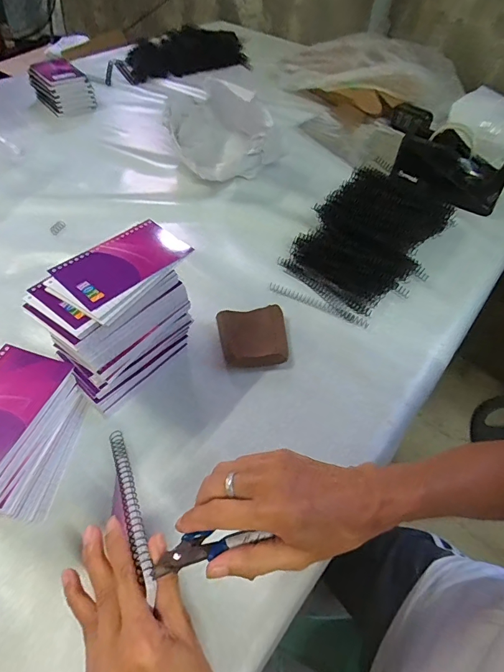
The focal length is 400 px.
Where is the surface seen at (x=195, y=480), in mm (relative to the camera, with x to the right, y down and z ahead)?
(-58, 148, 411)

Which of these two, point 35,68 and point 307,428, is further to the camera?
point 35,68

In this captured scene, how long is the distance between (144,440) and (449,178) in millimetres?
713

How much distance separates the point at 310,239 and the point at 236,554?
1.628 ft

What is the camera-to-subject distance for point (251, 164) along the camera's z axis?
0.718 metres

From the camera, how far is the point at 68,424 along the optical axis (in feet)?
1.347

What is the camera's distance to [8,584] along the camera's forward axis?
0.347 metres

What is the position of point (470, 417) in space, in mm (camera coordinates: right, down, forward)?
(812, 304, 1482)

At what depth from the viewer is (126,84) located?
1.103 m

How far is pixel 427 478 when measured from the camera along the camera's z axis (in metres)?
0.313

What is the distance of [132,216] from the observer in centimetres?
71.5

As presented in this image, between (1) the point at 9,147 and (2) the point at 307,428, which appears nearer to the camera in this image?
(2) the point at 307,428

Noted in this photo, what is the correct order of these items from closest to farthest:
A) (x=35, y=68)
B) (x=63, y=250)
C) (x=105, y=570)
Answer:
1. (x=105, y=570)
2. (x=63, y=250)
3. (x=35, y=68)

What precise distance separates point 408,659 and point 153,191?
0.769 meters

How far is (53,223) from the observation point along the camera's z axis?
2.235 feet

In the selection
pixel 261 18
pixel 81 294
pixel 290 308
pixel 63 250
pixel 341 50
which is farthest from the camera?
pixel 261 18

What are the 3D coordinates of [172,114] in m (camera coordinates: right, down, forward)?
(-0.157, -0.437, 0.789)

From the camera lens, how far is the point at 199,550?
268mm

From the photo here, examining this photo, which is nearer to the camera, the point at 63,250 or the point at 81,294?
the point at 81,294

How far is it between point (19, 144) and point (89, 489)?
738mm

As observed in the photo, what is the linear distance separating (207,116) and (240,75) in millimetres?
447

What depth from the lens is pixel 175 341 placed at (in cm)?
47.7

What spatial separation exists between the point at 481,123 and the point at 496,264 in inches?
14.20
